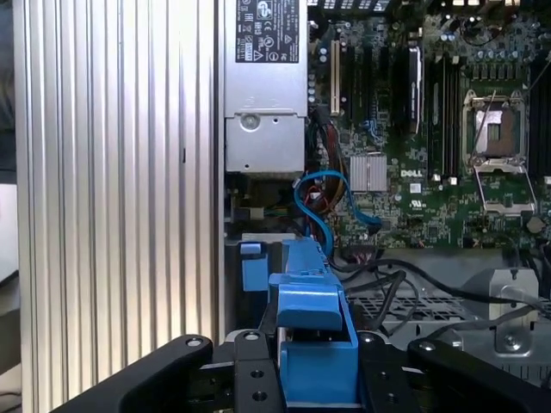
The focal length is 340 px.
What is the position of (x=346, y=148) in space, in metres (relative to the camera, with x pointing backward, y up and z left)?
(-0.413, 0.076, -0.087)

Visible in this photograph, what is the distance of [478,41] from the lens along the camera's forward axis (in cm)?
40.8

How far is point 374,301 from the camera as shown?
40.8cm

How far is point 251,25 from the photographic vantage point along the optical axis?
0.877 feet

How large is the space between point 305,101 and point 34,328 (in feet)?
1.442

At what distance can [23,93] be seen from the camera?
426 mm

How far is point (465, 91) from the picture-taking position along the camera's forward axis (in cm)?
41.1

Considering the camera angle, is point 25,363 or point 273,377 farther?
point 25,363

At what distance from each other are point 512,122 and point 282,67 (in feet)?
1.050

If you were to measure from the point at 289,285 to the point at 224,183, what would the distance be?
0.164m

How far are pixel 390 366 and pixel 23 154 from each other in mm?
496

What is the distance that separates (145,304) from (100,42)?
33.5 cm

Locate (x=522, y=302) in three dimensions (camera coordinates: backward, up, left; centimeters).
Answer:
(-32.5, -8.8, -23.9)

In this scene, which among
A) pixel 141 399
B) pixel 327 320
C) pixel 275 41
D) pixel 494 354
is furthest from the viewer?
pixel 494 354

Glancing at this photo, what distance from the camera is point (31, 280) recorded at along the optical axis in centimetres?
43.3

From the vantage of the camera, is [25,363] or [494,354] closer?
[494,354]

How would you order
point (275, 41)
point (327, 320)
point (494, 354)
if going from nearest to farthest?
point (327, 320), point (275, 41), point (494, 354)

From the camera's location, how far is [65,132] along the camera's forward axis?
1.399 ft

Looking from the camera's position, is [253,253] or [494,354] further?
[494,354]

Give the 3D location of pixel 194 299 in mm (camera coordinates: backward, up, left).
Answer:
(-432, -113, 102)

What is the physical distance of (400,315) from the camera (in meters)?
0.358

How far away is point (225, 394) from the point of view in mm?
104

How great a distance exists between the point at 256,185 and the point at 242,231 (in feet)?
0.348
